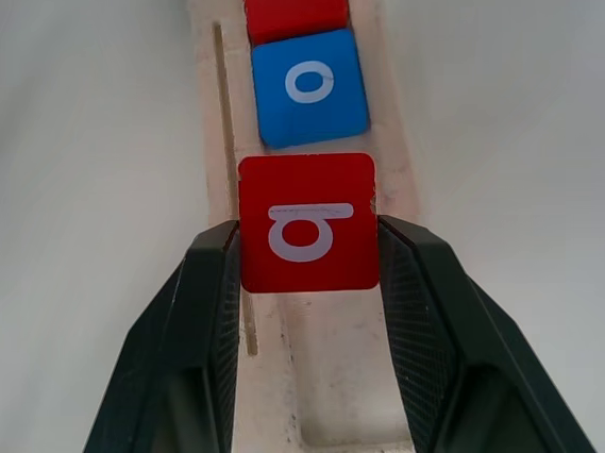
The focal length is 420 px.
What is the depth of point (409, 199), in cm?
11.3
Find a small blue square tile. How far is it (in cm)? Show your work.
Location: (311, 99)
Edge pixels: (256, 99), (361, 80)
Size in the image = √((361 - 256)² + (99 - 80)²) = 107 px
True size ≈ 3.1 cm
Depth = focal length × true size / size in the image = 420 × 3.1 / 107 = 12.2 cm
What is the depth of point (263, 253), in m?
0.10
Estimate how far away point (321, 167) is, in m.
0.10
